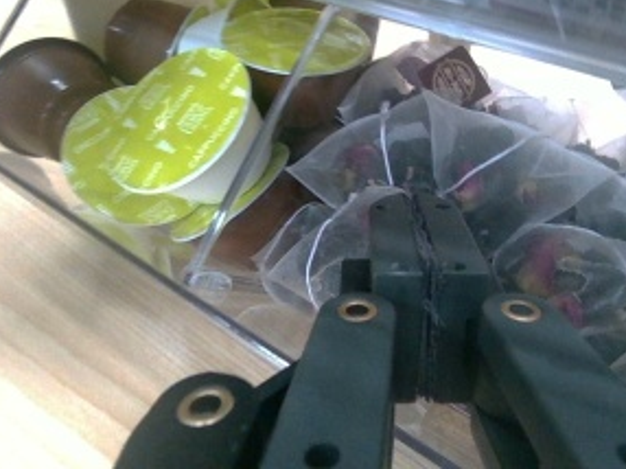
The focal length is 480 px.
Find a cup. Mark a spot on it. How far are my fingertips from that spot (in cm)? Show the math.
Where the fingertips would meet: pixel (406, 233), depth ≈ 11.2 cm
Cup: pixel (49, 75), depth ≈ 18.1 cm
Forward = object depth - fingertip depth = 18.1 - 11.2 = 6.9 cm
Right of the fingertips ≈ -13.1 cm
Down from the fingertips ≈ -5.6 cm
Total distance = √(forward² + right² + down²) = √(6.9² + (-13.1)² + (-5.6)²) = 15.8 cm
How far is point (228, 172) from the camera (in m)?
0.141
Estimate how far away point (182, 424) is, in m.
0.051
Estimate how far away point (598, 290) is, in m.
0.123
